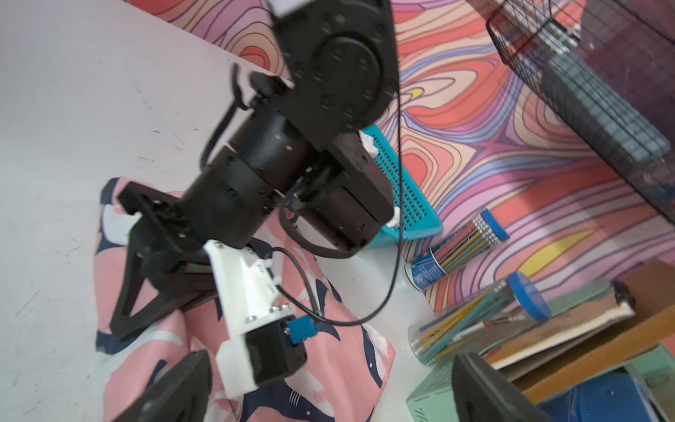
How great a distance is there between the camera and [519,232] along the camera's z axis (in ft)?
1.653

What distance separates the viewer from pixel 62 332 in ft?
0.675

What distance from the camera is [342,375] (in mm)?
309

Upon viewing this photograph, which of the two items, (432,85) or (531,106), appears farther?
(432,85)

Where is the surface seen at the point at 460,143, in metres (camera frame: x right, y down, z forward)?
(0.266, -0.135, 0.572)

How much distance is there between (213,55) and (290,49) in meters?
0.569

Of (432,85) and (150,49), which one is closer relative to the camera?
(150,49)

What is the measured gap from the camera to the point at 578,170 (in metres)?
0.447

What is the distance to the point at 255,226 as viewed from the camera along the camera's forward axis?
196mm

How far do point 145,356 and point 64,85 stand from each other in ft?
1.110

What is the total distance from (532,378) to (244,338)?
320mm

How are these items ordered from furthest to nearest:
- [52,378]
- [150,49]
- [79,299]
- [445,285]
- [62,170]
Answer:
[445,285], [150,49], [62,170], [79,299], [52,378]

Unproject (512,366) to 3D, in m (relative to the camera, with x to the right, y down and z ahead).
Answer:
(0.209, 0.173, 0.311)

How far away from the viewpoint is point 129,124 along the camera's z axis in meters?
0.353

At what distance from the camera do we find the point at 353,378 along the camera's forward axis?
315 mm

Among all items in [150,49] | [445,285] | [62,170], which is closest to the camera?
[62,170]

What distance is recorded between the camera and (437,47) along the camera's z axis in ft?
1.953

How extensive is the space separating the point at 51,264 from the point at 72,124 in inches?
6.56

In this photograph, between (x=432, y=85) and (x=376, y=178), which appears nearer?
(x=376, y=178)

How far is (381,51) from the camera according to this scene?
0.448ft

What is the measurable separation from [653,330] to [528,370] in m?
0.116

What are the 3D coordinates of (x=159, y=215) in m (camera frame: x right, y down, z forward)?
(-0.112, 0.003, 0.168)

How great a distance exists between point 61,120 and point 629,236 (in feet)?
2.566
